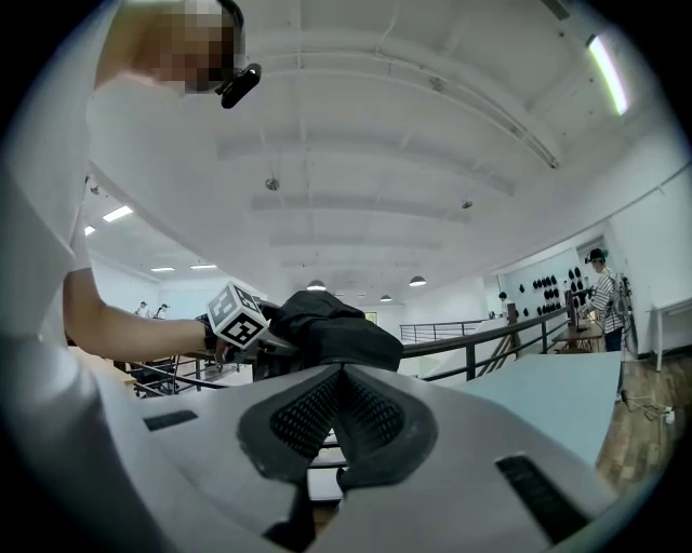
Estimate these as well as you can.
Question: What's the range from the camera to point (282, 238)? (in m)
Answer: 4.238

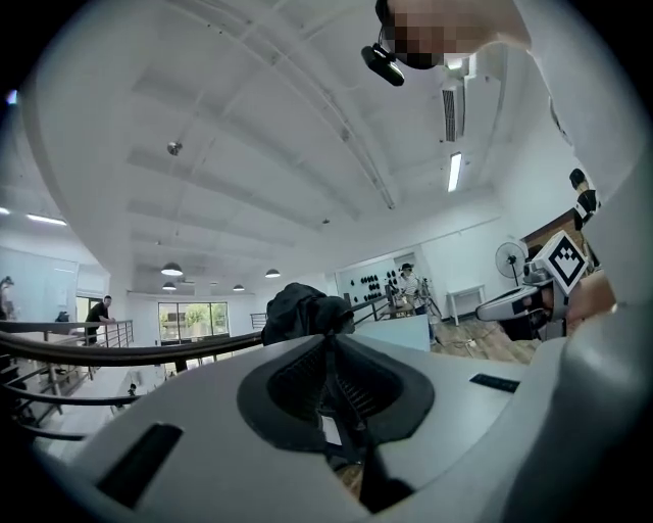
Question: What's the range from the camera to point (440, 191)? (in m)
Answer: 3.491

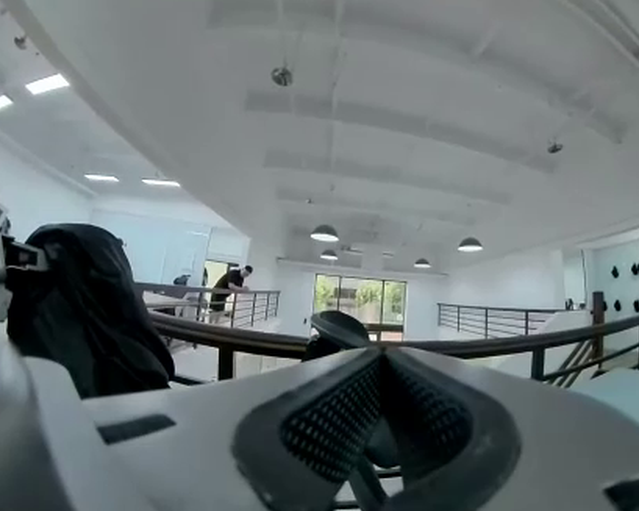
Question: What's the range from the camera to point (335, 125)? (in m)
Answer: 3.291

